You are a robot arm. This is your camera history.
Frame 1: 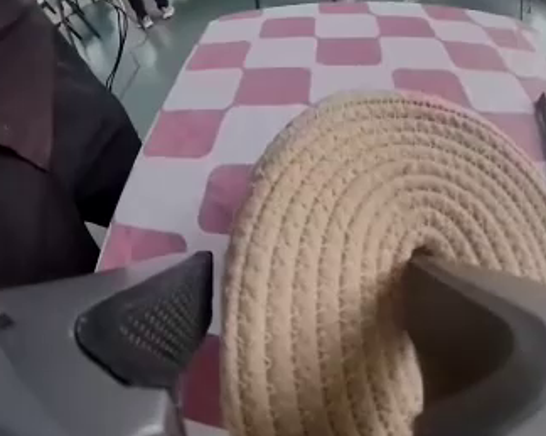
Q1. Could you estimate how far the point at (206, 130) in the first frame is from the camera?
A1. About 24.5 cm

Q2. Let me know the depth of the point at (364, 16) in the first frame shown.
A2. About 27.6 cm

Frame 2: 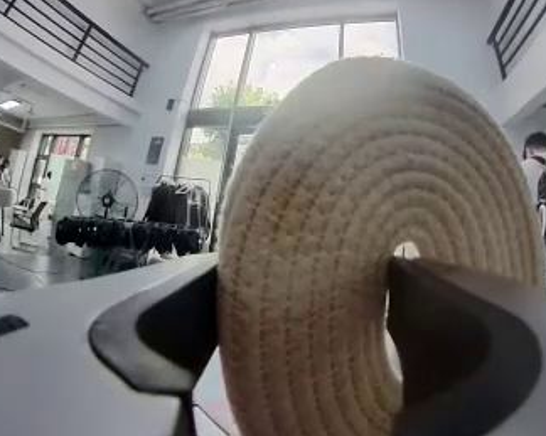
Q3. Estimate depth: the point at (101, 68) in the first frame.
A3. About 182.3 cm

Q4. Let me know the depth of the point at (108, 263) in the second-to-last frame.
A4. About 21.5 cm

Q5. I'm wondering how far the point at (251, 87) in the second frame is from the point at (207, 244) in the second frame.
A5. About 254.0 cm

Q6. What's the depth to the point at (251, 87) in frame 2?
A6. About 372.1 cm

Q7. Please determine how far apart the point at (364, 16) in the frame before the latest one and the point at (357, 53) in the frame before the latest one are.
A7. About 10.4 cm

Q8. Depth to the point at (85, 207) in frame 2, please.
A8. About 396.5 cm

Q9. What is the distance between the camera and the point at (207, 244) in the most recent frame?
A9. About 378.5 cm

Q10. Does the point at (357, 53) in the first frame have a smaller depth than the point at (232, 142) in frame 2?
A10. Yes

